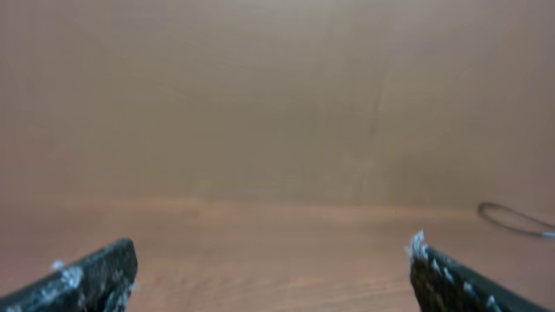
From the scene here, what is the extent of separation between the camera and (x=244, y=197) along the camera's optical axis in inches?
25.38

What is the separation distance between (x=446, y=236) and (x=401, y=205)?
0.13 meters

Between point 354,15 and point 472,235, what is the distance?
0.52 meters

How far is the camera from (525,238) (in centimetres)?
59.4

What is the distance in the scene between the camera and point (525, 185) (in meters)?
0.73

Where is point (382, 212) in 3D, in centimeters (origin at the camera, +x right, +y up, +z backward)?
(24.1, -13.0, -64.8)

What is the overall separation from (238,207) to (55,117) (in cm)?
40.6

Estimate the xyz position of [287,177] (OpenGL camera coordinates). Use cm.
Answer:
(2.1, -4.7, -64.3)

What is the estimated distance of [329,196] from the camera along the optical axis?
0.67 meters

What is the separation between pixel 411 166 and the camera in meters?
0.67

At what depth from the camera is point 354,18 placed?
56.4 cm

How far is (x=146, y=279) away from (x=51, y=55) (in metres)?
0.45

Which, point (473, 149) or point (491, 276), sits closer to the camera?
point (491, 276)

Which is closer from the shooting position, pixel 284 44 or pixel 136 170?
pixel 284 44

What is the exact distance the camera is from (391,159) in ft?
2.17

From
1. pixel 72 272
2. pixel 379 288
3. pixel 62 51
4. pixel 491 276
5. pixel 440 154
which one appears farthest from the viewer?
pixel 440 154

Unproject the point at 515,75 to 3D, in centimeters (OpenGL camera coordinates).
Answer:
(54.2, 18.4, -63.8)

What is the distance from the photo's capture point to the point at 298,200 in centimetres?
66.2

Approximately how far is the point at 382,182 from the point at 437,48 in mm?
318

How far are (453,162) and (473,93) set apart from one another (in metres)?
0.17

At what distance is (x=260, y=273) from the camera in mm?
418

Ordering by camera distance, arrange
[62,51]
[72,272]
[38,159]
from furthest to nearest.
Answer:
[38,159] → [62,51] → [72,272]

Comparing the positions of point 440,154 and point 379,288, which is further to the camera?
point 440,154
